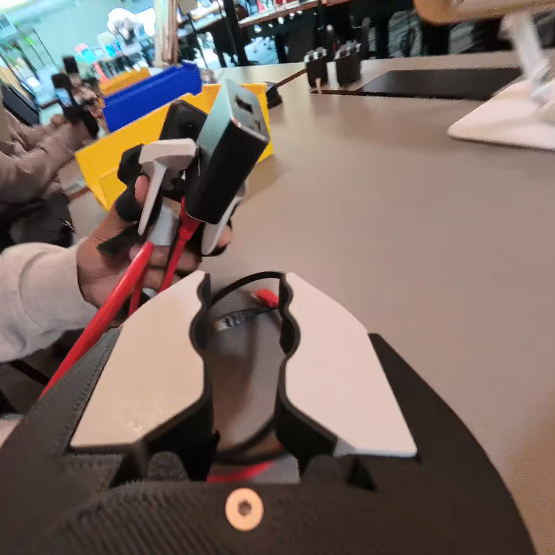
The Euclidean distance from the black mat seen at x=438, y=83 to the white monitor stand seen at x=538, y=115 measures 215 mm.
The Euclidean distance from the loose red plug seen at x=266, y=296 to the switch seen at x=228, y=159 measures 151 mm.
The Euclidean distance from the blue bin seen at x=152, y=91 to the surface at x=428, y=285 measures 856 mm.
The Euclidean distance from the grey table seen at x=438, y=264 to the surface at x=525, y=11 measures 240 mm.
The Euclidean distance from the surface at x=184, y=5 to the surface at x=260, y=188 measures 3872 mm.
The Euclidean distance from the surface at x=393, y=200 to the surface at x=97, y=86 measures 1439 mm.
